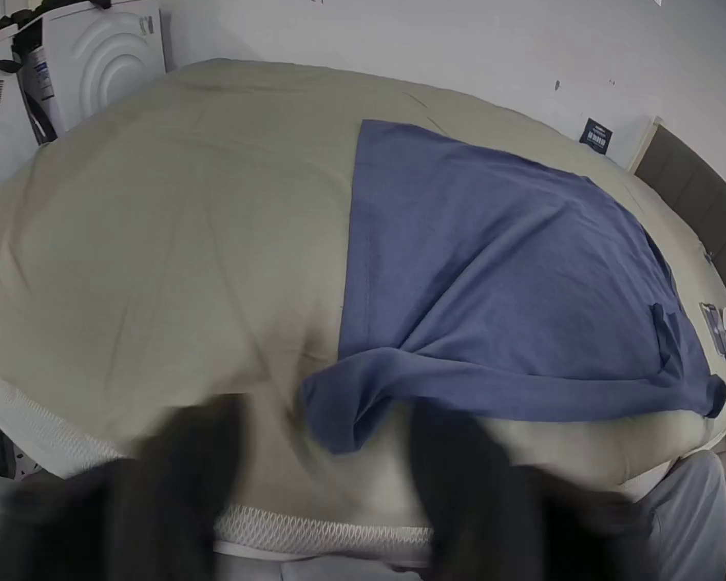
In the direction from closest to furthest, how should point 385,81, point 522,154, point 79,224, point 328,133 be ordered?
point 79,224, point 328,133, point 522,154, point 385,81

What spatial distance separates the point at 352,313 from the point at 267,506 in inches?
5.60

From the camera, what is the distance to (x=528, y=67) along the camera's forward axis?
0.794 meters

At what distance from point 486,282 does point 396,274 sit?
8.8 cm

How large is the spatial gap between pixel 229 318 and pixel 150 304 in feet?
0.229

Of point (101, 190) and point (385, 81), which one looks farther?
point (385, 81)

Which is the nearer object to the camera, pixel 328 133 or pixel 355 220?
pixel 355 220

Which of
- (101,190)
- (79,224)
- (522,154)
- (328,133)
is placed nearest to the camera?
(79,224)

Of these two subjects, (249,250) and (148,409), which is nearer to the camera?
(148,409)

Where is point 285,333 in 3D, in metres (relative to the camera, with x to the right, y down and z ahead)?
(-0.053, 0.030, 0.195)

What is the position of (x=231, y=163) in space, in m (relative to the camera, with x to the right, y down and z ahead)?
(-0.160, -0.158, 0.311)

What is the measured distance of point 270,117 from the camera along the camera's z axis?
41.3cm

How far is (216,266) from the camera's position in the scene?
0.218 metres

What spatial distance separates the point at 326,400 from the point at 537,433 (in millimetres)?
160

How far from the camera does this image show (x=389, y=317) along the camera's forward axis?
21.8 centimetres

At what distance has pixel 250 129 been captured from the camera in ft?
1.229

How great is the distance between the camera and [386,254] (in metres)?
0.258

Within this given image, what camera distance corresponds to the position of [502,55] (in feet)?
2.566

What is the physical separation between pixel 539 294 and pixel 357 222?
0.197 m

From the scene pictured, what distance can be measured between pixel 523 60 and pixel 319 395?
1.301 metres

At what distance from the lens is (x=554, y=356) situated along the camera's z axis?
0.215 metres

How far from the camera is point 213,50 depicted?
79.1cm

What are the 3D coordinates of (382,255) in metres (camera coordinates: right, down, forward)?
(0.018, -0.031, 0.256)
